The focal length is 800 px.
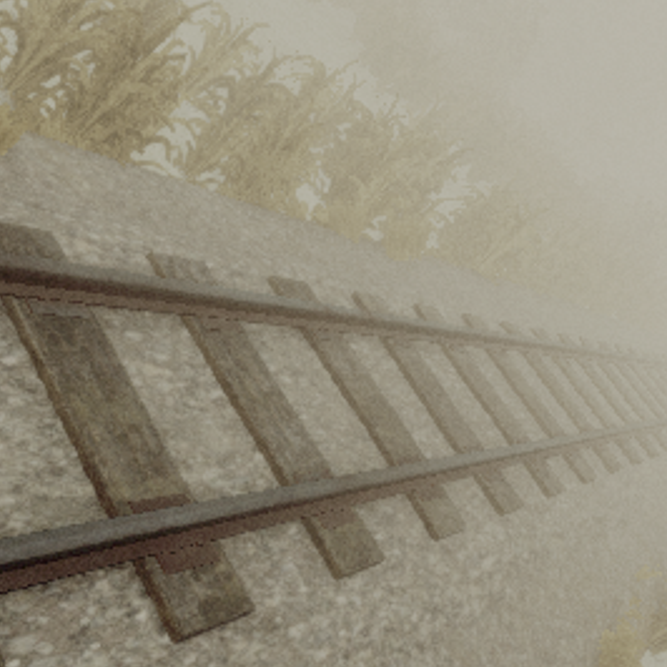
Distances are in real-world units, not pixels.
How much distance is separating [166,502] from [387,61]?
715 inches

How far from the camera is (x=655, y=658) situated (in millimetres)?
9054

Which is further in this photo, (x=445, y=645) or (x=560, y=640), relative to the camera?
(x=560, y=640)

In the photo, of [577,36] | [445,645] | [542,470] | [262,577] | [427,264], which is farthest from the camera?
[577,36]

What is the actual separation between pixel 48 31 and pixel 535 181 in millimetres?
15125

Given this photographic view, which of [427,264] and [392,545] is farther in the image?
[427,264]

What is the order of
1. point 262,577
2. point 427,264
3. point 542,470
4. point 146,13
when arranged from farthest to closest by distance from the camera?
1. point 427,264
2. point 146,13
3. point 542,470
4. point 262,577

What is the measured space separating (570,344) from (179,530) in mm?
9091

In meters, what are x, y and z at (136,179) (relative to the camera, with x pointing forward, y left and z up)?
(6.78, 1.46, 1.23)

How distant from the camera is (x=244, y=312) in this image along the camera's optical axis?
19.5ft

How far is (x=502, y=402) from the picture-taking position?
28.0ft

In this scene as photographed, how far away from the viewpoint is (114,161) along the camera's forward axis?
22.3 ft

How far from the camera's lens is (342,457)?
18.7ft

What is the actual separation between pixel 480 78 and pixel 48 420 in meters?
26.0

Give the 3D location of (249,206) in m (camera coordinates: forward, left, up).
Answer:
(8.09, 0.73, 1.24)

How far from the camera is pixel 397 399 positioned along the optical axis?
273 inches

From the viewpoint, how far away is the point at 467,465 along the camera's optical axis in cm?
647

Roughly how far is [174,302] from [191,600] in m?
2.09

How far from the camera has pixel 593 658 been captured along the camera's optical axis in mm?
6767

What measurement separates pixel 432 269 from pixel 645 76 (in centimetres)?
2976

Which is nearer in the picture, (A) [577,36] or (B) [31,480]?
(B) [31,480]

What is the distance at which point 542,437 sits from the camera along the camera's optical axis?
8879 mm
